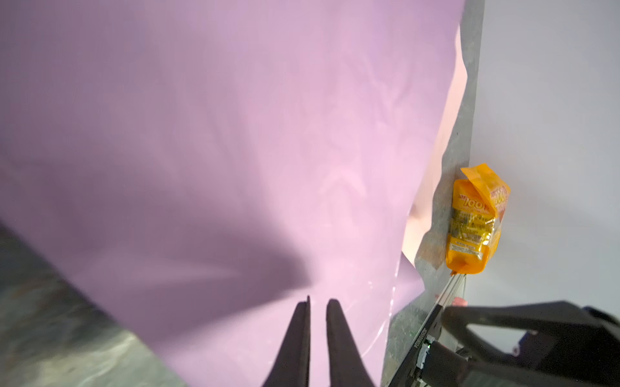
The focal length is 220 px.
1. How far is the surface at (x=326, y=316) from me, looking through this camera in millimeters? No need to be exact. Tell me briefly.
85 mm, roughly.
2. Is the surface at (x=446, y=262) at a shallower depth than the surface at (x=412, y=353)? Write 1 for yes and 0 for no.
0
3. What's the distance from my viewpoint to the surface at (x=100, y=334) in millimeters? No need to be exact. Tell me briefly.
84 mm from the camera.
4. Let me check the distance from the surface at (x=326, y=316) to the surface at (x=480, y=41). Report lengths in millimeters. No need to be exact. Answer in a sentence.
They're about 519 mm apart.
